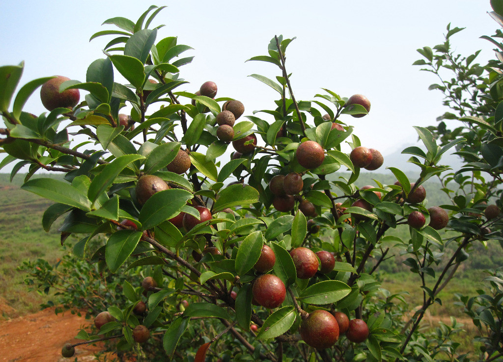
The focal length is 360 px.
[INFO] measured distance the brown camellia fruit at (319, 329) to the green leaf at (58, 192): 27.0 cm
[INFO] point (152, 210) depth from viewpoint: 32.3 cm
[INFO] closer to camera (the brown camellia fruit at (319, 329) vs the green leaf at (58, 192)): the green leaf
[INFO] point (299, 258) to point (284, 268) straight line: 2.2 cm
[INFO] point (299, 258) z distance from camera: 38.3 cm
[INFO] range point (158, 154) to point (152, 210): 7.2 cm
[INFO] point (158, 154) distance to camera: 36.9 cm
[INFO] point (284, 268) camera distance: 37.2 cm
